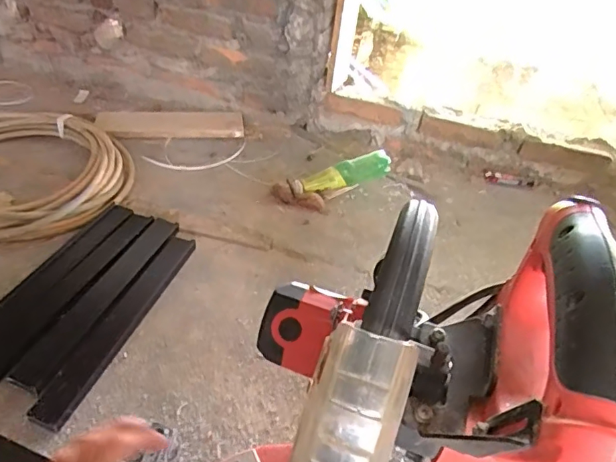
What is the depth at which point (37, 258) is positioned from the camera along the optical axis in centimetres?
82.1

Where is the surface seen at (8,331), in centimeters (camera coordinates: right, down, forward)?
(-43.2, 14.5, 70.4)

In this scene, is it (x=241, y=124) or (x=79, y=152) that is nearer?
(x=79, y=152)

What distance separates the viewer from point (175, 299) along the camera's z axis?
80.5 centimetres

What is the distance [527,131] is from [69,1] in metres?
1.122

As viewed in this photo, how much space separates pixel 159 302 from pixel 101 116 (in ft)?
2.009

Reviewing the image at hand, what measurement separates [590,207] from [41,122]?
1110mm

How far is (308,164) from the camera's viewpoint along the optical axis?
1176 mm

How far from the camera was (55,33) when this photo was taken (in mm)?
1303

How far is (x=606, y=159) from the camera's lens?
3.743 feet

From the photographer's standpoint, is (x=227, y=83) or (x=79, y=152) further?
(x=227, y=83)

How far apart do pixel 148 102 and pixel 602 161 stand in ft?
3.509

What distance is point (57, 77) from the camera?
4.441 feet

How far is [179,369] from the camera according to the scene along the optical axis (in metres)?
0.707

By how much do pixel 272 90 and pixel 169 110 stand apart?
0.864ft

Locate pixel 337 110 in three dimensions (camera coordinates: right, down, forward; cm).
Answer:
(6.9, -29.4, 124.7)

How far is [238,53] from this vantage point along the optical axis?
3.867ft

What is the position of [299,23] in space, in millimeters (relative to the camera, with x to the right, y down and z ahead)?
(-19, -441, 1085)

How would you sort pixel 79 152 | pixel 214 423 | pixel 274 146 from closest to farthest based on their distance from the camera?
pixel 214 423 → pixel 79 152 → pixel 274 146

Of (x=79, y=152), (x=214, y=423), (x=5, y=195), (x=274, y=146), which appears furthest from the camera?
(x=274, y=146)

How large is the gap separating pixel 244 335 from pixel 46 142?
68.4 cm

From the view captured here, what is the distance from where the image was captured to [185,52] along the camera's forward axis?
1.214 meters
